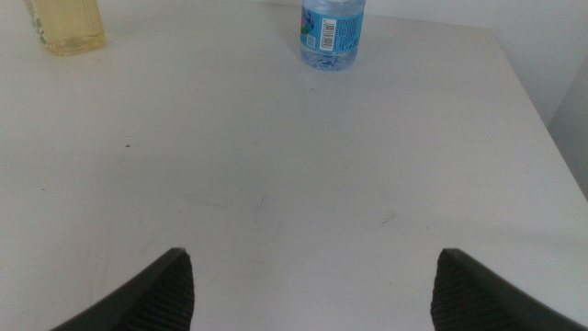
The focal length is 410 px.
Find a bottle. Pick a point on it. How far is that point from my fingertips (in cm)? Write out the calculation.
Where the fingertips would meet: at (317, 276), depth ≈ 11.9 cm
Bottle: at (332, 17), depth ≈ 43.1 cm
Forward = object depth - fingertip depth = 43.1 - 11.9 = 31.2 cm
Right of the fingertips ≈ 3.3 cm
Down from the fingertips ≈ -18.5 cm
Total distance = √(forward² + right² + down²) = √(31.2² + 3.3² + (-18.5)²) = 36.4 cm
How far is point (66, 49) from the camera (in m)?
0.444
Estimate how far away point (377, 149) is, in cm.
36.9
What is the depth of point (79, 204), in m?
0.295
